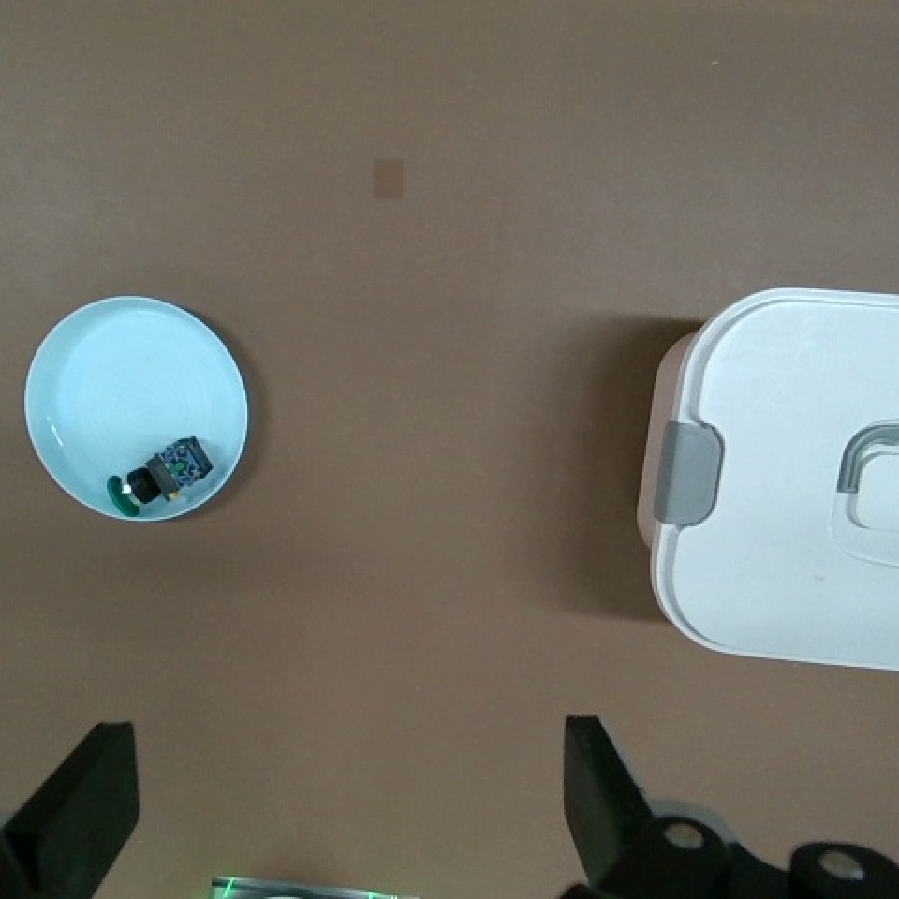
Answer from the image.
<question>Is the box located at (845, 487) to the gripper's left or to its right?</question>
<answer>Right</answer>
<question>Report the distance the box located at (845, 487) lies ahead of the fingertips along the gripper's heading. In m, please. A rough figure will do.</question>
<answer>Roughly 0.29m</answer>
